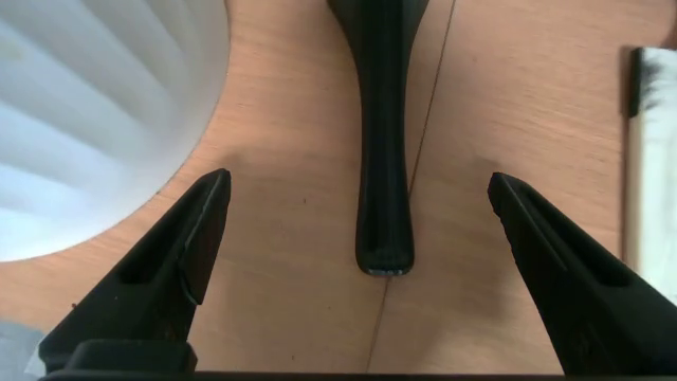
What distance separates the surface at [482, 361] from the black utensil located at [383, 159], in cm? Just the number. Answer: 9.5
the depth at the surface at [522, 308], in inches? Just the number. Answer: 5.9
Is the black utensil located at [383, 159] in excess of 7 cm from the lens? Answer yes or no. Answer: yes
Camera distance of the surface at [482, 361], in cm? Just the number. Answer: 14.4
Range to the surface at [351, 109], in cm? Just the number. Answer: 16.6
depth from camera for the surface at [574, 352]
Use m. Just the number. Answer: 0.083
